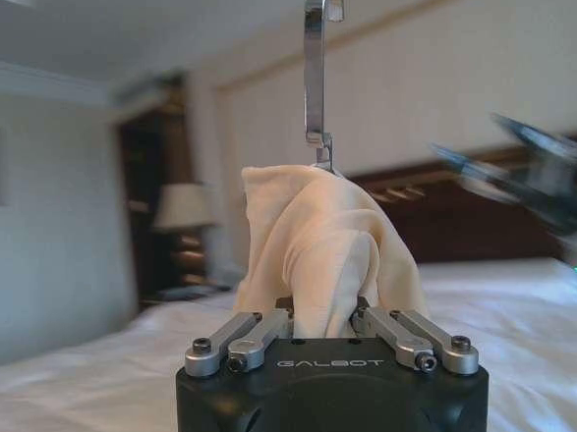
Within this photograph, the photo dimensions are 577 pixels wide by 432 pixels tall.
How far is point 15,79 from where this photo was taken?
3.238 meters

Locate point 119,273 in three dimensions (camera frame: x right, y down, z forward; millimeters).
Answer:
(-1630, 556, 3763)

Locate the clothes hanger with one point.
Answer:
(316, 74)

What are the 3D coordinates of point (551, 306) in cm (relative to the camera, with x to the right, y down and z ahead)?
(72.5, 25.0, 104.0)

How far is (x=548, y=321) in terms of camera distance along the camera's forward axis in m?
0.950

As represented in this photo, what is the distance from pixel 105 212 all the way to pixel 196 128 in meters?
1.390

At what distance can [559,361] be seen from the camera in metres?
0.767

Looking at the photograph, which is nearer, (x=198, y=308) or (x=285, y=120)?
(x=198, y=308)

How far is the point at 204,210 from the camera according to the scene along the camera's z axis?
2815mm

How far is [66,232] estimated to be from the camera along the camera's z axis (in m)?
3.430

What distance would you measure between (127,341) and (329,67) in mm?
1810

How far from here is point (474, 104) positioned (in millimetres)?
1842

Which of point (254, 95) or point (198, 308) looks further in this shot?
point (254, 95)

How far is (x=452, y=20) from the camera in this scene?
1877 millimetres

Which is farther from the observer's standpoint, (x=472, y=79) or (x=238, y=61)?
(x=238, y=61)

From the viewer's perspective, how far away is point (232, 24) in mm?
2740

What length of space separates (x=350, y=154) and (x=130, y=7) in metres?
1.797

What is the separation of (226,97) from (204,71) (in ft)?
1.060
